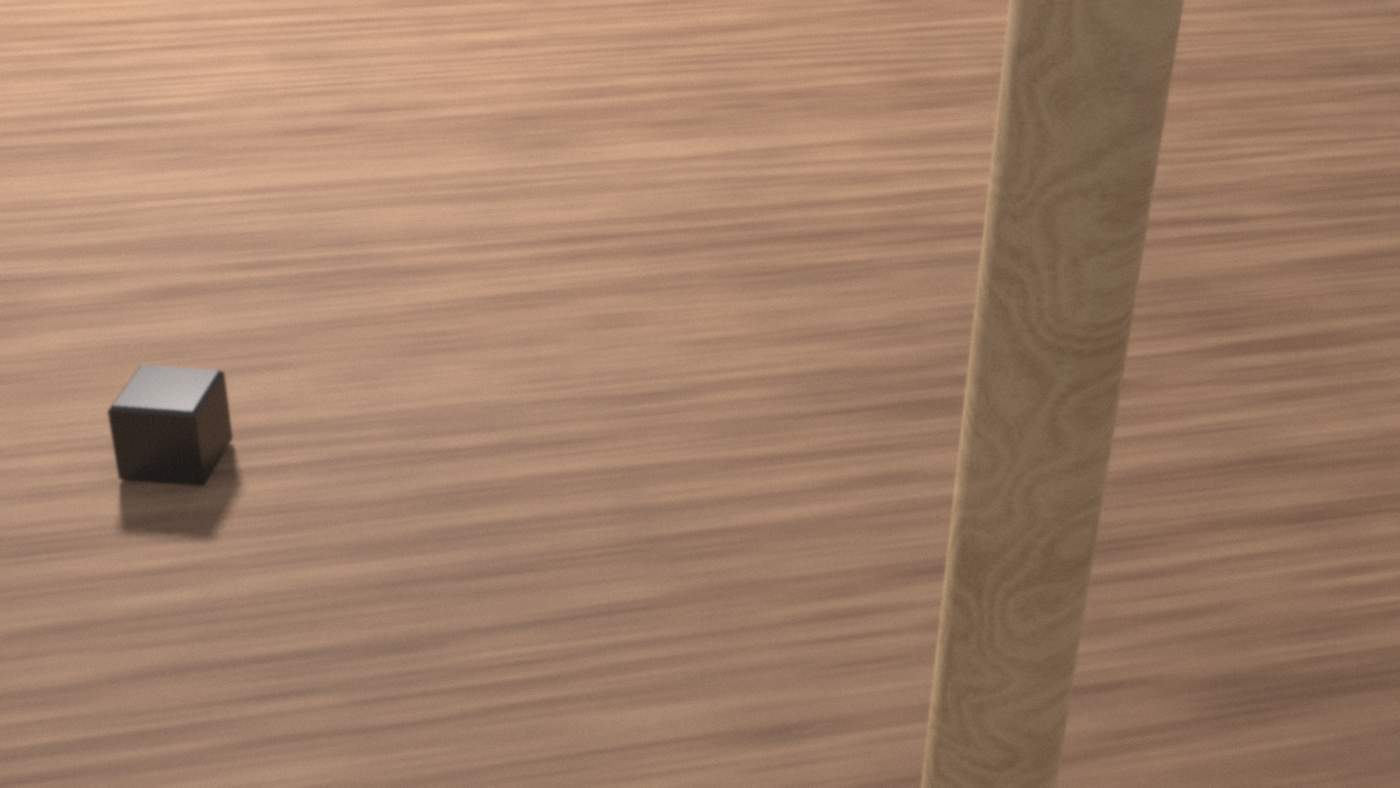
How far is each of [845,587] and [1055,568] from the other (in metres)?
0.247

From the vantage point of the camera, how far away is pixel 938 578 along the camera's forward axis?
540 mm

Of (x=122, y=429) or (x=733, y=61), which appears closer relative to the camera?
(x=122, y=429)

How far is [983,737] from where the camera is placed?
0.309 m

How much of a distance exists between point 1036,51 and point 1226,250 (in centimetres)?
50.9

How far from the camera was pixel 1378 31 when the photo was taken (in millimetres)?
958

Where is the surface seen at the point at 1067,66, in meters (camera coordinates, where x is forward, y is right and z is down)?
(0.249, 0.049, -0.044)

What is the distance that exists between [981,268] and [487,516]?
1.021 feet

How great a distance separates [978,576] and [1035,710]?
2.8 centimetres

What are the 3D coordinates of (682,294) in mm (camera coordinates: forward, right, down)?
(690, -7, -37)

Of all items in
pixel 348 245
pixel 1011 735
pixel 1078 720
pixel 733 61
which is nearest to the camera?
pixel 1011 735

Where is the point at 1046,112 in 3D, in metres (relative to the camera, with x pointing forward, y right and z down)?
(0.253, 0.047, -0.039)

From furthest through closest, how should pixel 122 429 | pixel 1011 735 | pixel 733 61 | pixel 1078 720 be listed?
1. pixel 733 61
2. pixel 122 429
3. pixel 1078 720
4. pixel 1011 735

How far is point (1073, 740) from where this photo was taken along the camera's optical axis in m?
0.481

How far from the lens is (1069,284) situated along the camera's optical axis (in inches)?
10.40

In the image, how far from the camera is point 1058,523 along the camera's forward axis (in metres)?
0.286

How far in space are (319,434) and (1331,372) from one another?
35.0cm

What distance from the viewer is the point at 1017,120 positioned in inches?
10.14

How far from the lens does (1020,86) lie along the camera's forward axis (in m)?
0.255

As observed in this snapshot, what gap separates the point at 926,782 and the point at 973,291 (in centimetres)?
39.2

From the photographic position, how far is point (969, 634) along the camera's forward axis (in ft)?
0.987

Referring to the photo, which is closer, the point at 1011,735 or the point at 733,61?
the point at 1011,735
